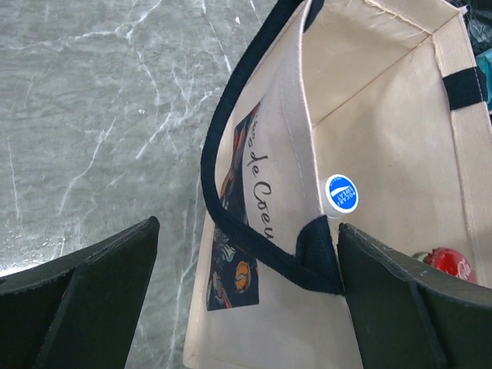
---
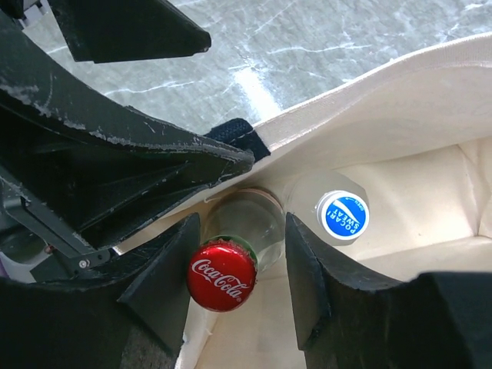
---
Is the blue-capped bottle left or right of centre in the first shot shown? Right
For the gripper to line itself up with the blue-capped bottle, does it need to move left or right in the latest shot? Right
